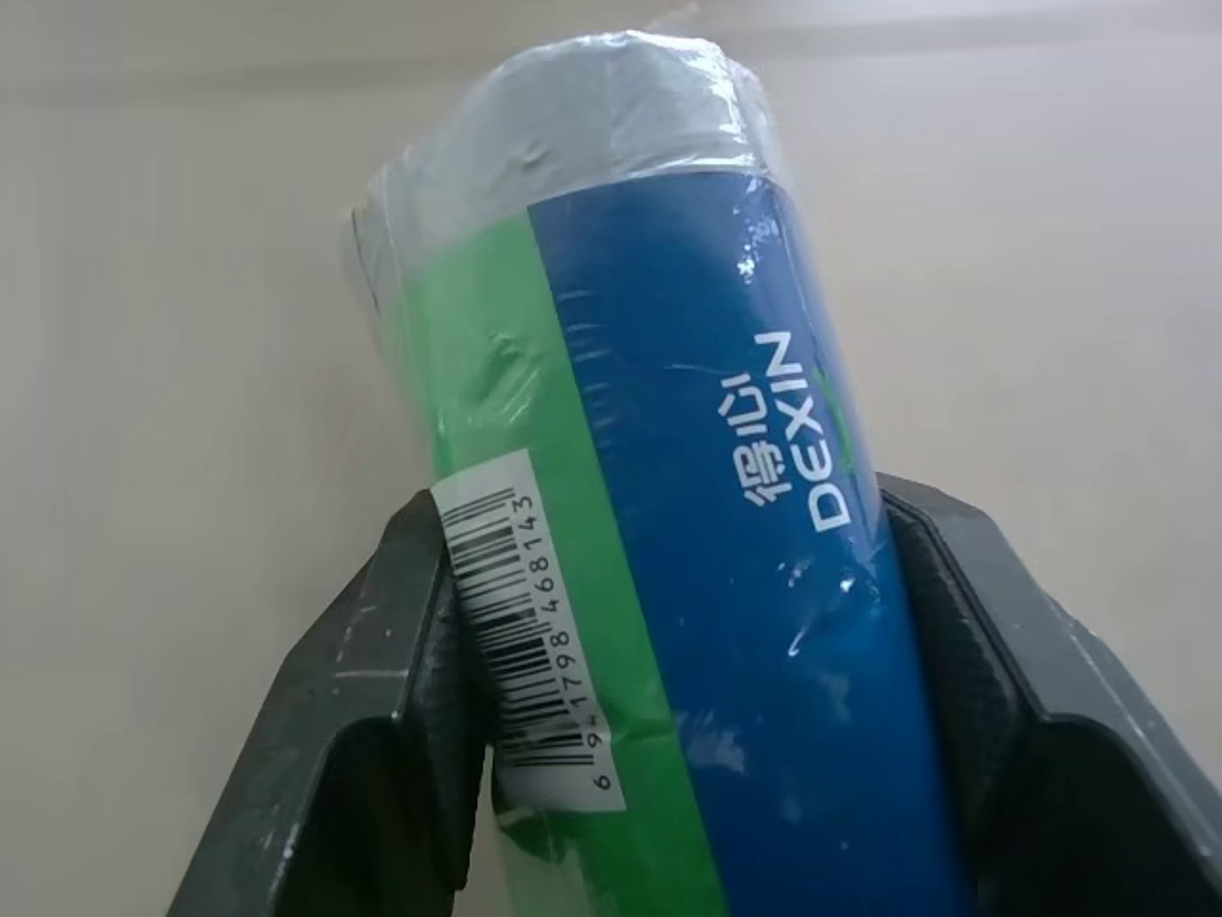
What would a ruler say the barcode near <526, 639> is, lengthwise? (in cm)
Estimated 3.3 centimeters.
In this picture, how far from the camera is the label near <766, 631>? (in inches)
Roughly 2.5 inches.
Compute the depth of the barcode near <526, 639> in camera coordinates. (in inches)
The depth is 2.7 inches.
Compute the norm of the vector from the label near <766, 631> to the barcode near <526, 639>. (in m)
My estimate is 0.022 meters.
